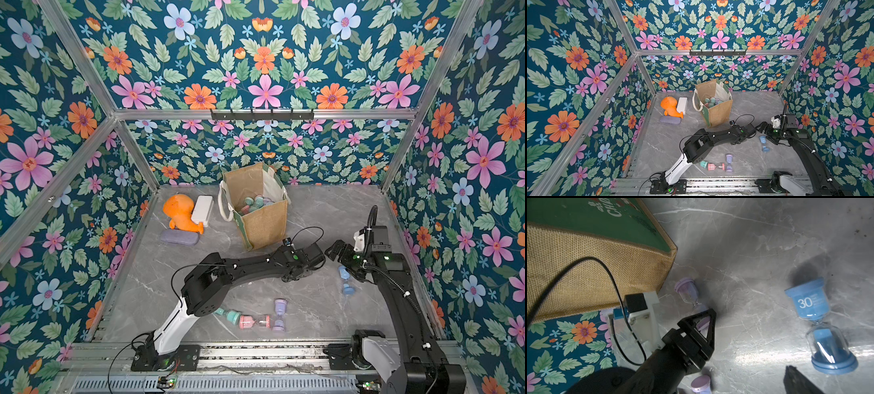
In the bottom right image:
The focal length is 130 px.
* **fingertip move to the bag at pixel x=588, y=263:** 21.2 cm to the left, 3.4 cm up, 16.1 cm forward
